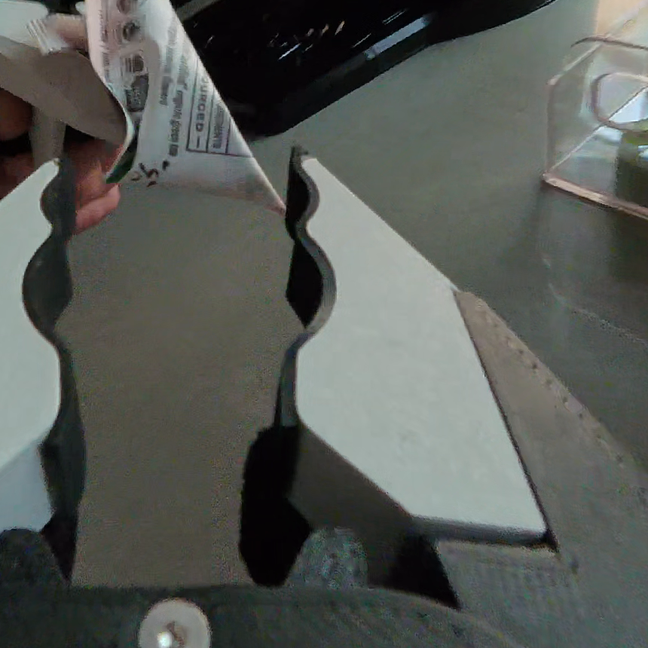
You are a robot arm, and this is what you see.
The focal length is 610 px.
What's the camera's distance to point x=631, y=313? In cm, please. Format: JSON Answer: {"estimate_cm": 25.2}
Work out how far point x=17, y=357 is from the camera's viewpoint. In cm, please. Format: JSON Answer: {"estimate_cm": 7.5}
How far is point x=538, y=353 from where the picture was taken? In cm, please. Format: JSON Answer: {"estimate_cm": 24.8}
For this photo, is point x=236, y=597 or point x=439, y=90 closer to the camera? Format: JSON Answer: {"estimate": "point x=236, y=597"}
